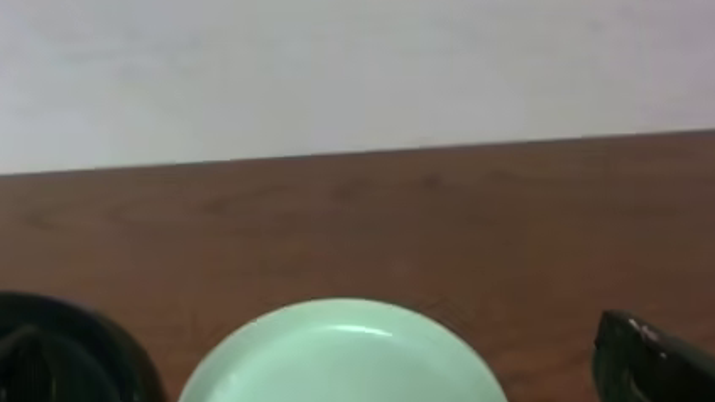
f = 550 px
Q: What's the image-vertical offset of the pale yellow round plastic plate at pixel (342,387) from the gripper's line in the wrist camera, in cm? Number only. Count down as positive.
A: +19.6
Q: please estimate depth for the pale yellow round plastic plate
[cm] Number only.
A: 34.0
Q: Estimate the left/right move needed to align the gripper with the pale yellow round plastic plate. [cm] Number only. Count right as positive.
A: +2.1
